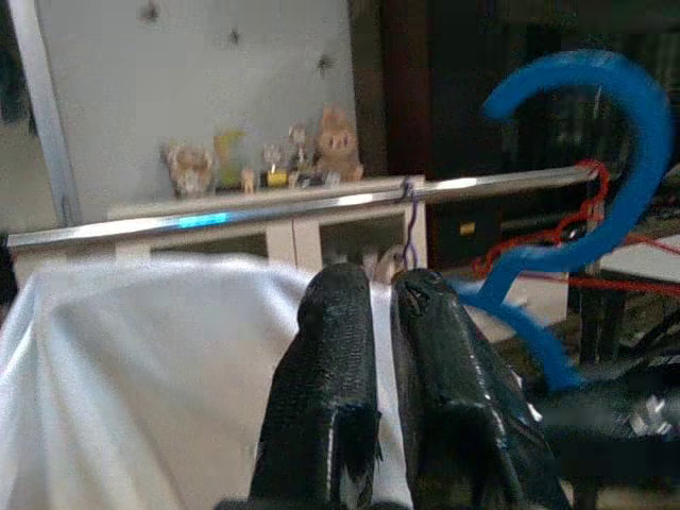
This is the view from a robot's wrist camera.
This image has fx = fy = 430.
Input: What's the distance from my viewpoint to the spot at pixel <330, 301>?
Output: approximately 72 mm
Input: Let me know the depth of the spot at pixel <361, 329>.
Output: approximately 67 mm
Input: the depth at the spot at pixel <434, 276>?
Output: approximately 87 mm
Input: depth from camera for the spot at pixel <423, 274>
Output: approximately 89 mm
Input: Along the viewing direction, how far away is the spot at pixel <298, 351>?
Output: approximately 66 mm
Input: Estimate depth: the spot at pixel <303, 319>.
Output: approximately 72 mm
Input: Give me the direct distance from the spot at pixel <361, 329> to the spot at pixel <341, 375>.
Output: approximately 10 mm
